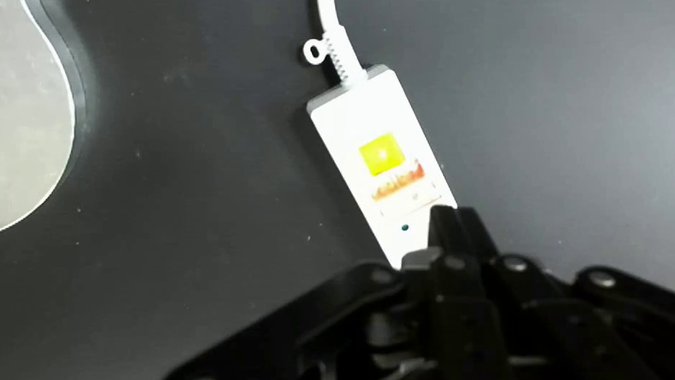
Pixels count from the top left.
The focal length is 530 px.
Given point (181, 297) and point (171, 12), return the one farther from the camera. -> Farther: point (181, 297)
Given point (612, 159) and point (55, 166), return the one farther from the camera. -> Farther: point (612, 159)
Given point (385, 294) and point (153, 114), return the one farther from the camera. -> Farther: point (153, 114)
